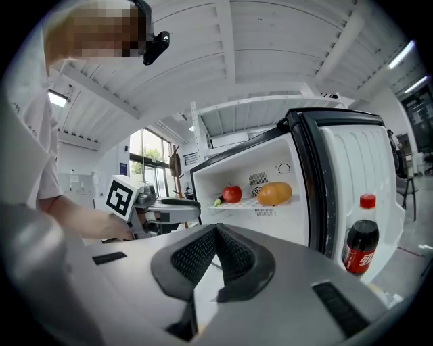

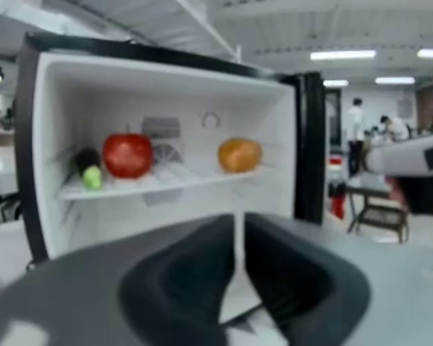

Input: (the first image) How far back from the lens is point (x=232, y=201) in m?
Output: 0.39 m
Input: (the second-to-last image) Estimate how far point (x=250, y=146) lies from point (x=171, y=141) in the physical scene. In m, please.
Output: 6.80 m
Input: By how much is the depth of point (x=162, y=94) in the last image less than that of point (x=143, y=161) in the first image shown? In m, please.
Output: 3.47 m
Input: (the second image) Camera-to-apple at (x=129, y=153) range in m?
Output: 0.29 m
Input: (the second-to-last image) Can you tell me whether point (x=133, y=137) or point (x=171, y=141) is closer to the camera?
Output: point (x=133, y=137)
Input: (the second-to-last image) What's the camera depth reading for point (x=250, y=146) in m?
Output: 0.24 m
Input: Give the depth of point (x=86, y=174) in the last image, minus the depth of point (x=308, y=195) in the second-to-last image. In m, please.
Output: 0.12 m
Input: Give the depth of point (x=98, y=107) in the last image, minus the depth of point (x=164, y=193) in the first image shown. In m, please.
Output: -4.65 m
